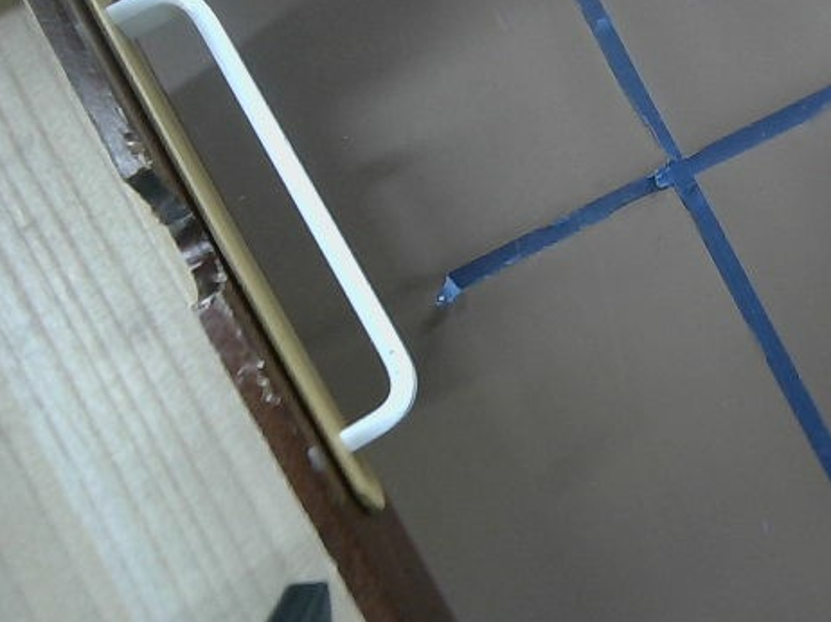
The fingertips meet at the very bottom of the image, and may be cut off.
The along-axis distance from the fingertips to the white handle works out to 13.3 centimeters.
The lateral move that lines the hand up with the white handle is 13.7 centimeters to the left.
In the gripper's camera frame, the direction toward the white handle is up.
